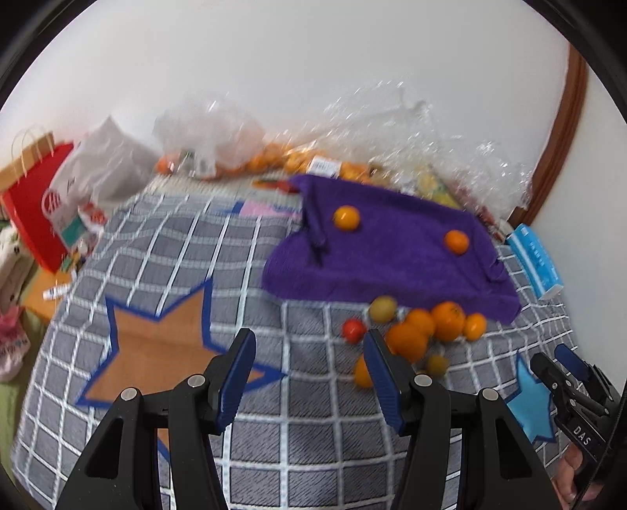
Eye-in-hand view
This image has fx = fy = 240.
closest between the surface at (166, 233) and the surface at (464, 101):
The surface at (166, 233)
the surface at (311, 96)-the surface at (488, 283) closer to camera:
The surface at (488, 283)
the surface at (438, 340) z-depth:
23 cm
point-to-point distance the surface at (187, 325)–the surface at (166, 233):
13 cm
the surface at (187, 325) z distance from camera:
20 cm
